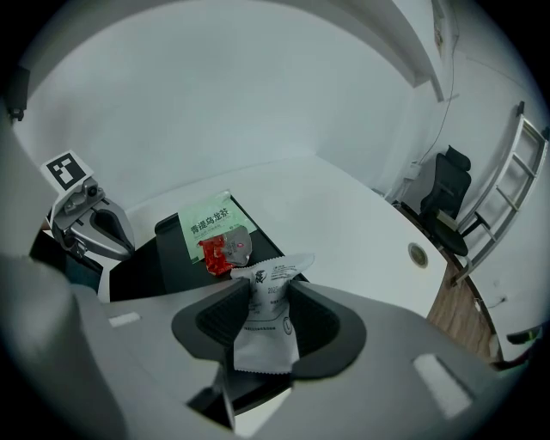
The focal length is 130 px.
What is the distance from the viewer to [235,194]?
34.2 cm

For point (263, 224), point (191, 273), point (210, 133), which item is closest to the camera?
point (191, 273)

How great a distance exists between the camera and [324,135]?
487mm

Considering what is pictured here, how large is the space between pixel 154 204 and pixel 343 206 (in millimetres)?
553

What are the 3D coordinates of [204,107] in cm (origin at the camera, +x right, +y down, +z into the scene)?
(-18.9, -29.8, 26.8)

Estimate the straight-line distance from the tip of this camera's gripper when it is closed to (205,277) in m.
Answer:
0.070

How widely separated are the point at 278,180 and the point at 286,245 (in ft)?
0.724

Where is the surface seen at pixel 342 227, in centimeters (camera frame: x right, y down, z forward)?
(15.1, 2.3, 26.2)

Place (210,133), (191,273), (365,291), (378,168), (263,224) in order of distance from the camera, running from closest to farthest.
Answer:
(191,273) → (365,291) → (263,224) → (210,133) → (378,168)

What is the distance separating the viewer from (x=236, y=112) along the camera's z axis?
1.029ft

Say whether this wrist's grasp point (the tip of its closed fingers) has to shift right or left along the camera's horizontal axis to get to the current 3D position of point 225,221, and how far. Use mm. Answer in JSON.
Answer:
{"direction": "left", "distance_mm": 59}

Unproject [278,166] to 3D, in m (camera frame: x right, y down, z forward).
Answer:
(0.018, -0.182, 0.450)

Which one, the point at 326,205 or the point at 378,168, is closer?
the point at 326,205

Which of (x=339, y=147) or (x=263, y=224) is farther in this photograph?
(x=339, y=147)

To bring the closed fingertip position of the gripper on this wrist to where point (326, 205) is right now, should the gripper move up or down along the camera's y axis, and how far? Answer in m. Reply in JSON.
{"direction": "up", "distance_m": 0.080}

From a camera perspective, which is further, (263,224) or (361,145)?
(361,145)

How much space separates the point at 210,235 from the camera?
0.159m

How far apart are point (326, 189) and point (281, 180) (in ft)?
0.454

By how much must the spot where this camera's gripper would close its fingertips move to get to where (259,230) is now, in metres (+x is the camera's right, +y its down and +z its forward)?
(-0.011, -0.035, 0.058)

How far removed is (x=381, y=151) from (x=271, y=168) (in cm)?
94.0

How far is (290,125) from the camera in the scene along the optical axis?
1.340 feet

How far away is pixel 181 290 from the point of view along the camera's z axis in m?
0.111

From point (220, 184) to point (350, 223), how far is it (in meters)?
0.372

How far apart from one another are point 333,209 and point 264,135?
0.327 m

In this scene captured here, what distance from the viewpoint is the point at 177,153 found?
31.4 centimetres

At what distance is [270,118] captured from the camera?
36.4cm

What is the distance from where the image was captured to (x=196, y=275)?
0.409 ft
